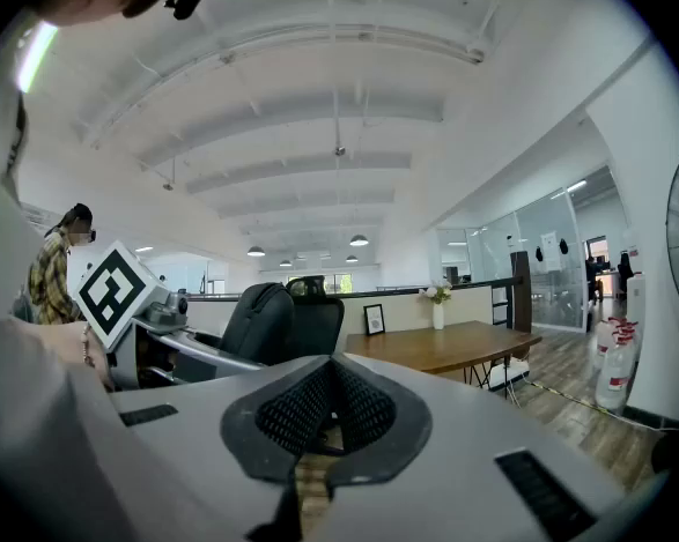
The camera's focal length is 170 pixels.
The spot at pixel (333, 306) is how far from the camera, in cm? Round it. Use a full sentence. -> The distance from the camera to the spot at pixel (333, 306) is 103 cm.
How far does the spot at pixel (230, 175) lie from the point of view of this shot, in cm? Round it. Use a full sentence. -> In this image, the depth of the spot at pixel (230, 175) is roughly 332 cm.
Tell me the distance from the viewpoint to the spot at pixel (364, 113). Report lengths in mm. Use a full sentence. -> Seen from the camera, the spot at pixel (364, 113) lies at a depth of 2034 mm.
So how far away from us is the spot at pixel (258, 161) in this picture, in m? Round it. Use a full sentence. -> In this image, the depth of the spot at pixel (258, 161) is roughly 3.08 m.
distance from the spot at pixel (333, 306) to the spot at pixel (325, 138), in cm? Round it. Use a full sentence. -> The segment joining the spot at pixel (333, 306) and the spot at pixel (325, 138) has a length of 314 cm.
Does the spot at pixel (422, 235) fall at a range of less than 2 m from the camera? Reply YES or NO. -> NO
